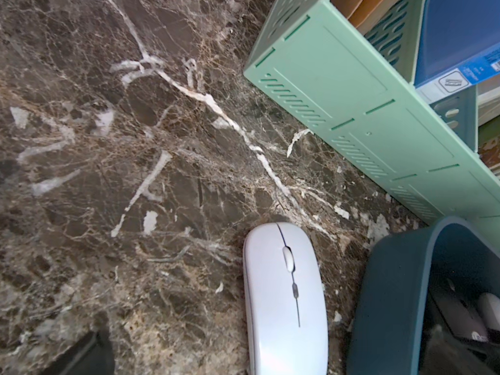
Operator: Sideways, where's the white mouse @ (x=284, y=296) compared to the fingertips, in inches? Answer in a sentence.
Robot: The TCP must translate sideways to align with the white mouse @ (x=284, y=296), by 0.5 in right.
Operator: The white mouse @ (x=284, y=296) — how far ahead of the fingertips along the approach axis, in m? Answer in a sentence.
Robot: Along the gripper's pointing direction, the white mouse @ (x=284, y=296) lies ahead of the fingertips by 0.082 m.
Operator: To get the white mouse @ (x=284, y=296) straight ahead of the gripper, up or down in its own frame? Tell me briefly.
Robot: It's down in the gripper's frame.
